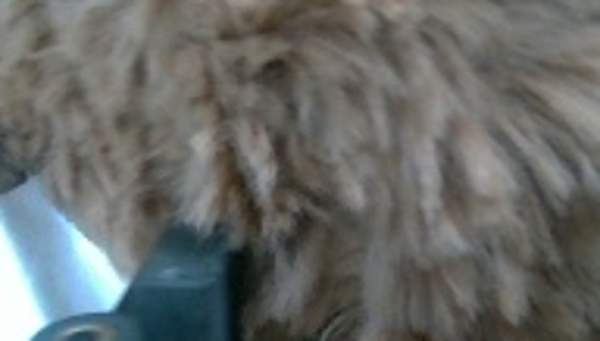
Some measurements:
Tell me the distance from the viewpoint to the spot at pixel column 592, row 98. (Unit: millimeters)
69
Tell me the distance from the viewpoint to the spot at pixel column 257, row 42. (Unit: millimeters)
78
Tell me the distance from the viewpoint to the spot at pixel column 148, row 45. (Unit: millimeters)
85
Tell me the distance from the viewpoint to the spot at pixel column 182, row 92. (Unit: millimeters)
82
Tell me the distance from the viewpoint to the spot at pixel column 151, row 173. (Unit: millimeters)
87
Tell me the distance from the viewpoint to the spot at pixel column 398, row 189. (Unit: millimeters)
73
